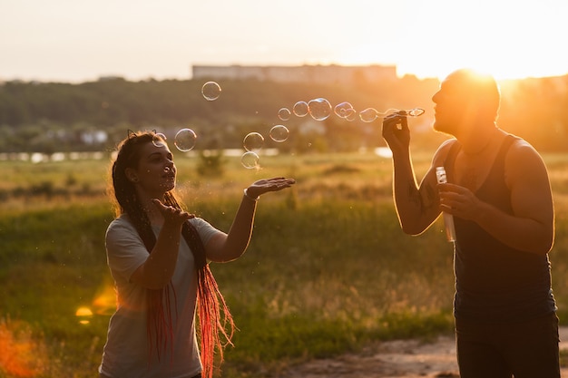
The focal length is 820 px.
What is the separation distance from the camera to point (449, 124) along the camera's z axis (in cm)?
367

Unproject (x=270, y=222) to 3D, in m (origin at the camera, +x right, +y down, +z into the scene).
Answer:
(-0.35, 0.89, 21.83)

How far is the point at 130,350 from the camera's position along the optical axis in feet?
11.1

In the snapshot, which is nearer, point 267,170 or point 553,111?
point 267,170

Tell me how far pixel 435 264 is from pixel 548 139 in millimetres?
50273

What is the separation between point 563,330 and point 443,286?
386cm

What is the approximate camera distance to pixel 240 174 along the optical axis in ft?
137

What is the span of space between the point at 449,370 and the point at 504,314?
17.0 ft

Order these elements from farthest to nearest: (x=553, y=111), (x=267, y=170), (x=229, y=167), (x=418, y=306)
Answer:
(x=553, y=111) → (x=229, y=167) → (x=267, y=170) → (x=418, y=306)

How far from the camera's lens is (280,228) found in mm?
21453

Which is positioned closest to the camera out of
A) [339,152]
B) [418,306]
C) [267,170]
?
[418,306]

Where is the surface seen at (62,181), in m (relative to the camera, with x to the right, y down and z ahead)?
(-11.72, -0.38, 43.44)

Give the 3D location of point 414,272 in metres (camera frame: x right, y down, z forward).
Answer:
(2.64, 1.69, 16.67)

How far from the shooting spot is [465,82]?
3.61 m

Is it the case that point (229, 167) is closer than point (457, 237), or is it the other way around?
point (457, 237)

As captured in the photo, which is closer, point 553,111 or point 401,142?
point 401,142

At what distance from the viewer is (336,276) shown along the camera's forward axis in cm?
1662

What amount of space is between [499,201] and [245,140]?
2.81m

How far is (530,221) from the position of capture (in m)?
3.35

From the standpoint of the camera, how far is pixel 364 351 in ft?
31.8

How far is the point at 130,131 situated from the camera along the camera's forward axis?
3.80 m

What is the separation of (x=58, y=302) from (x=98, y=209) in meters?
10.1

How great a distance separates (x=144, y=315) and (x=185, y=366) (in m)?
0.28
